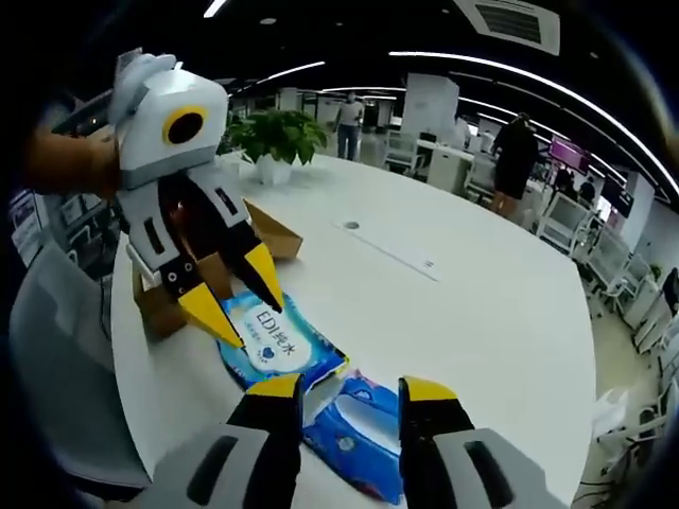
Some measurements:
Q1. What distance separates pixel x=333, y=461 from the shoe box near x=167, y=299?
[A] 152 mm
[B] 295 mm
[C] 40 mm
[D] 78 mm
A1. [B] 295 mm

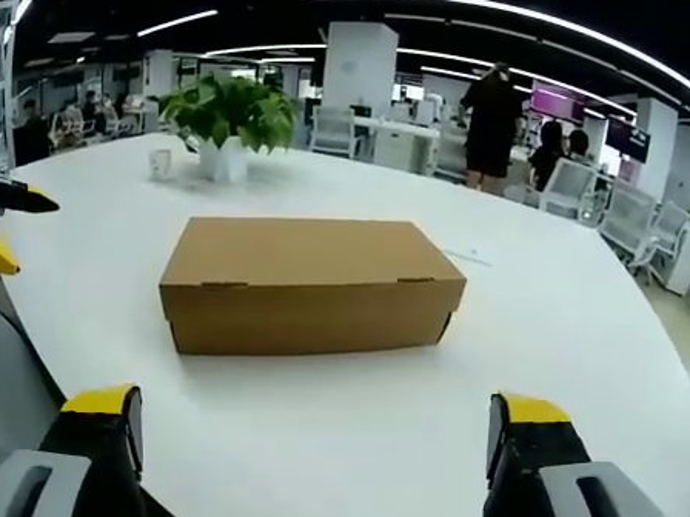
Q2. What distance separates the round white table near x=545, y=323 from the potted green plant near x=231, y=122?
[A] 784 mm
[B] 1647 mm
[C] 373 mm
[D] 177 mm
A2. [A] 784 mm

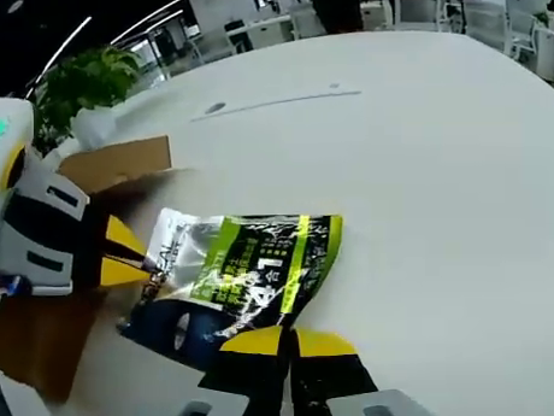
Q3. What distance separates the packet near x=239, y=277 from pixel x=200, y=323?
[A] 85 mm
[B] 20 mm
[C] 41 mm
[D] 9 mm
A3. [C] 41 mm

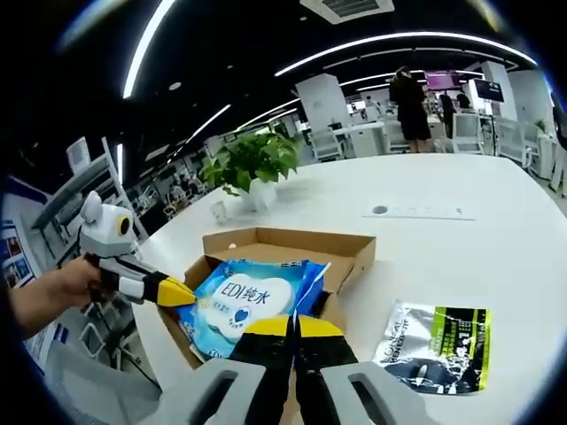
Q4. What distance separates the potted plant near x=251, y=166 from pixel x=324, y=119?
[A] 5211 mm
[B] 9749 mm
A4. [A] 5211 mm

